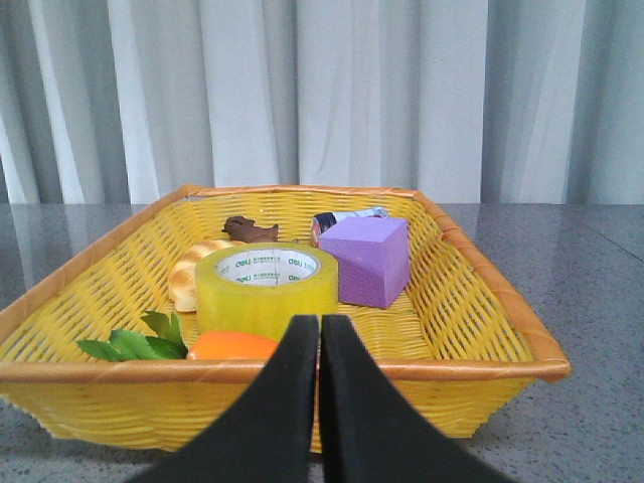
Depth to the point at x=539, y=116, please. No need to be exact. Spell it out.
Sixty-seven centimetres.
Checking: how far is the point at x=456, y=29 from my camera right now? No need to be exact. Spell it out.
Sixty-five centimetres.
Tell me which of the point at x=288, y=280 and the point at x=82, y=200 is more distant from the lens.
The point at x=82, y=200.
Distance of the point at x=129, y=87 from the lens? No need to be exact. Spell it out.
Sixty-eight centimetres.
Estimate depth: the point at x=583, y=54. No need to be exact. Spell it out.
Sixty-six centimetres.
